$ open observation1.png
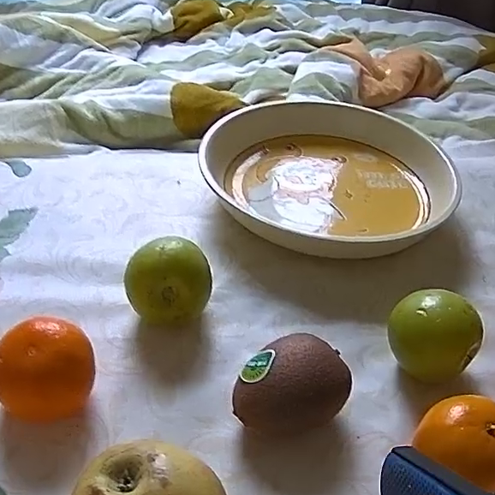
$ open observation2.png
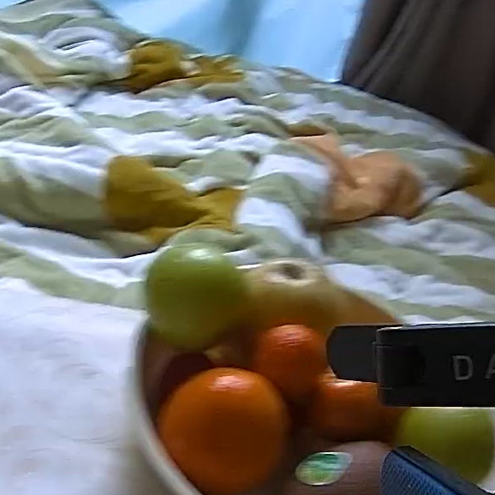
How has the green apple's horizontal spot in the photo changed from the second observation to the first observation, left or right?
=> right
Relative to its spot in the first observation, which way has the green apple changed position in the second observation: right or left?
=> left
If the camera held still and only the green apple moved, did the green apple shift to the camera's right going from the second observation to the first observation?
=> yes
